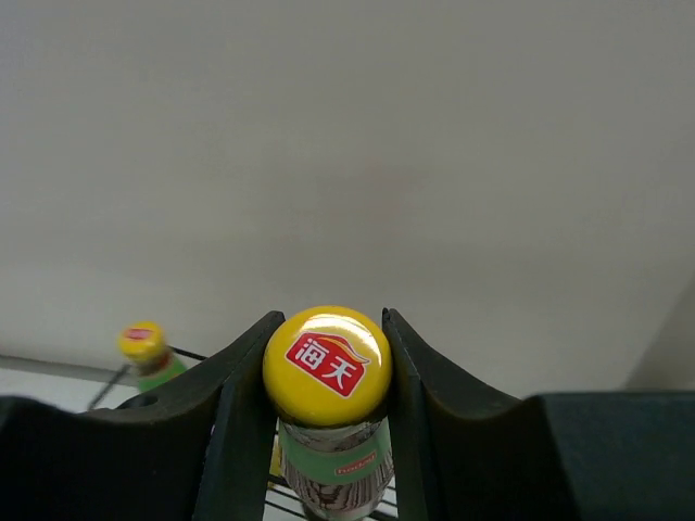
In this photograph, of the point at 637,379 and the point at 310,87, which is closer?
the point at 310,87

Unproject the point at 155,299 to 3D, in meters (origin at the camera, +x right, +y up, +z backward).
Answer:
(-0.261, -0.048, -0.576)

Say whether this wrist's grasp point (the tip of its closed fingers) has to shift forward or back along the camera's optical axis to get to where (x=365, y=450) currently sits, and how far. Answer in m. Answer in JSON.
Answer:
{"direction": "back", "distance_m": 0.032}

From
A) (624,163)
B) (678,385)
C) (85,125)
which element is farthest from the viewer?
(678,385)

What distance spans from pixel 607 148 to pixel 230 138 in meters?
0.332

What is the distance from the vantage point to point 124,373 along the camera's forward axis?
696 millimetres

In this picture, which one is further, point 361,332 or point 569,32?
point 569,32

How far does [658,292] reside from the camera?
433 millimetres

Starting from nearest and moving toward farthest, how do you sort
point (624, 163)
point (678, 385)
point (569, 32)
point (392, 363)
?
1. point (392, 363)
2. point (569, 32)
3. point (624, 163)
4. point (678, 385)

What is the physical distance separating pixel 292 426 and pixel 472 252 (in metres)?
0.368

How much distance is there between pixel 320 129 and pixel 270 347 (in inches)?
12.32

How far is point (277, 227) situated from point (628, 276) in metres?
0.363

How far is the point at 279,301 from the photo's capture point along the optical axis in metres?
0.536

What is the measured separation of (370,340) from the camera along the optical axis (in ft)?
0.359

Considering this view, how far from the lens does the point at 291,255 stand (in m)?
0.485

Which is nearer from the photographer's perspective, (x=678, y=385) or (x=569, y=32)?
(x=569, y=32)

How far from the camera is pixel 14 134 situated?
0.441 m

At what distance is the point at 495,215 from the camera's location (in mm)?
410

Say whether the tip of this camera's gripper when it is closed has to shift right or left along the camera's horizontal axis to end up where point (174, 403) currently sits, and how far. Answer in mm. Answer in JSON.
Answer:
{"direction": "left", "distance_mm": 24}

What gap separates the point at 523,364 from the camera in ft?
1.772

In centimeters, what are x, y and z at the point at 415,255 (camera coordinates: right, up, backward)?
(7.0, 0.9, -45.6)

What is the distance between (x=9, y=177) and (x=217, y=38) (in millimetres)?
313

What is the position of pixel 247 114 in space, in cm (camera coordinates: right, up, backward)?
(-9.4, 13.6, -39.1)

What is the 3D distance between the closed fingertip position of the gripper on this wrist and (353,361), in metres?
0.046

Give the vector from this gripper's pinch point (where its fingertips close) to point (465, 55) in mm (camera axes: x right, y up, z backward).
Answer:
(95, 181, -182)

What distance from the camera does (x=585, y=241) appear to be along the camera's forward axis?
41.0 centimetres

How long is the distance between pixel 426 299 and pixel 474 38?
0.893ft
